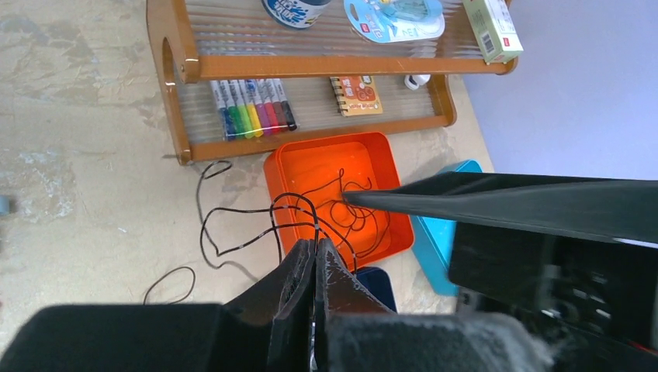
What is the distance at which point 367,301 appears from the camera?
77 millimetres

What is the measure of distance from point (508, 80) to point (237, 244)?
62.6cm

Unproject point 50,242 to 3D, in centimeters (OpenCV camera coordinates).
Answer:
(-29.2, 5.5, 33.9)

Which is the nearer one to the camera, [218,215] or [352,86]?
[218,215]

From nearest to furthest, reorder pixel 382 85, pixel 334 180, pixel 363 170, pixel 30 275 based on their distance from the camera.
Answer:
pixel 30 275 < pixel 334 180 < pixel 363 170 < pixel 382 85

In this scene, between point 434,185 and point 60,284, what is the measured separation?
384 mm

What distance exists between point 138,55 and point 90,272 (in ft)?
0.86

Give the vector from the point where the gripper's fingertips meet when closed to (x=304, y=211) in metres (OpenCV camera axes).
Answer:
(-0.033, 0.007, 0.317)

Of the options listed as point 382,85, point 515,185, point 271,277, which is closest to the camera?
point 271,277

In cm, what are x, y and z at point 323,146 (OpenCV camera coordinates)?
(-1.7, -6.5, 51.7)

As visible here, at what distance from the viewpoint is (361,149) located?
0.55 m

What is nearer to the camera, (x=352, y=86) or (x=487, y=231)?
(x=487, y=231)

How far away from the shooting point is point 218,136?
435 millimetres

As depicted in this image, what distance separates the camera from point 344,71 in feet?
1.19

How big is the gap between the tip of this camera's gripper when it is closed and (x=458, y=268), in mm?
82

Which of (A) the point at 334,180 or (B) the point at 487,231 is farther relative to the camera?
(A) the point at 334,180

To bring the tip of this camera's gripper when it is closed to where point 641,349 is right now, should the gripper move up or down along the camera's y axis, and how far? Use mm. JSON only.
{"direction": "down", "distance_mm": 33}

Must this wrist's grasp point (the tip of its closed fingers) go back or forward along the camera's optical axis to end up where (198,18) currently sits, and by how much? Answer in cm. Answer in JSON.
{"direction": "forward", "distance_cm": 14.9}

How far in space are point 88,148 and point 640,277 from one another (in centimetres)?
46.9

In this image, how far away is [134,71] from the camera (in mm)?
406

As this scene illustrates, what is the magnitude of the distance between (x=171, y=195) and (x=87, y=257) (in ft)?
0.35

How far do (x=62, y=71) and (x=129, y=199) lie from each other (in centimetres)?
16.0

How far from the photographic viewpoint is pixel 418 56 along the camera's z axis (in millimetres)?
428

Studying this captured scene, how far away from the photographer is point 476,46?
49.9 cm

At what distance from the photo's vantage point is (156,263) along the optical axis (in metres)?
0.38

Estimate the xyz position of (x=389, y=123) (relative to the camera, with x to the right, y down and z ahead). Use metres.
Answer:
(0.093, -0.111, 0.564)

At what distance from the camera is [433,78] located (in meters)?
0.65
